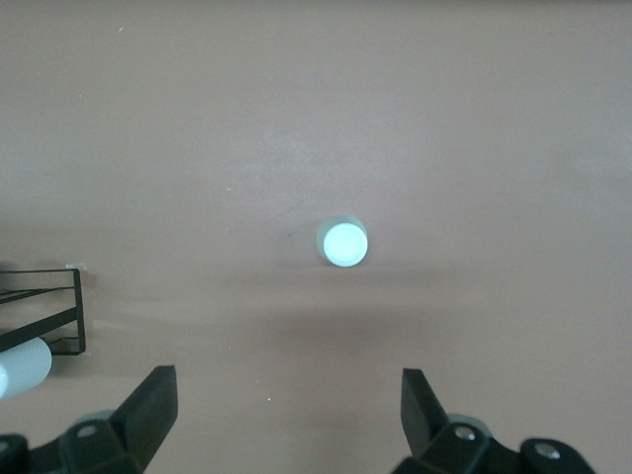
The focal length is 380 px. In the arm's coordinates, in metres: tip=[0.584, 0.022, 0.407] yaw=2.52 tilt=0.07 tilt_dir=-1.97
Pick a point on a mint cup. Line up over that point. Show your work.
Mint cup: pixel (346, 243)
Going straight down, the gripper lands at: (313, 265)
Offset right in the picture ≈ 0.044 m
Offset up in the picture ≈ 0.036 m
Picture right, in the arm's axes = (cos(yaw), sin(yaw)) = (cos(2.52), sin(2.52)) = (-0.813, 0.582)
Picture up, in the arm's axes = (-sin(yaw), cos(yaw)) = (-0.582, -0.813)
Move = offset right × picture right + offset up × picture up = 0.044 × (-0.813, 0.582) + 0.036 × (-0.582, -0.813) = (-0.057, -0.004) m
New position = tip + move = (0.584, 0.022) + (-0.057, -0.004) = (0.527, 0.018) m
Distance to move = √((-0.057)² + (-0.004)²) = 0.057 m
Lined up to begin with (within 0.02 m)? 0.057 ≥ 0.02, so no
